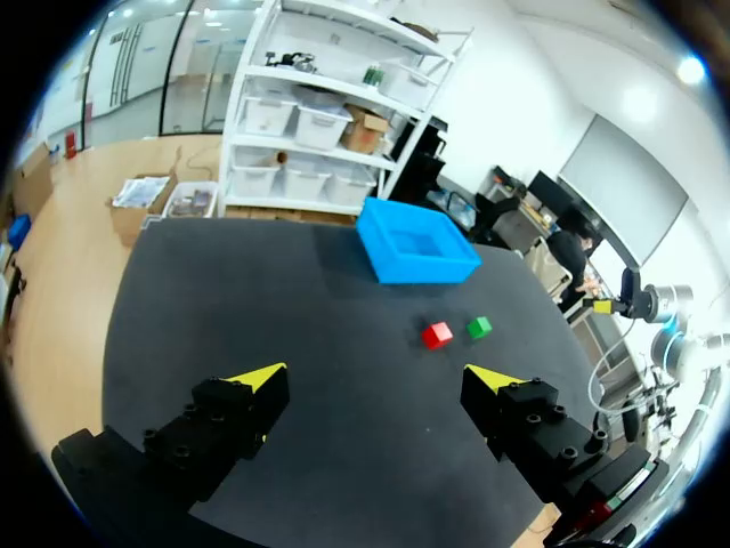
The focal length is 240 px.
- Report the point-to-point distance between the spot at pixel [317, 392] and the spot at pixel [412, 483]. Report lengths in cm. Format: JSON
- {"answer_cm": 16.2}
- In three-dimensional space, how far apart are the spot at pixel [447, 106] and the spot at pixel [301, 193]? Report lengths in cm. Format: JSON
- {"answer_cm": 154.3}
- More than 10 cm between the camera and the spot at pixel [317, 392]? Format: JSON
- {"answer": true}
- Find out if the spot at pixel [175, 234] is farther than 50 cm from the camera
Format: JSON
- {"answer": false}
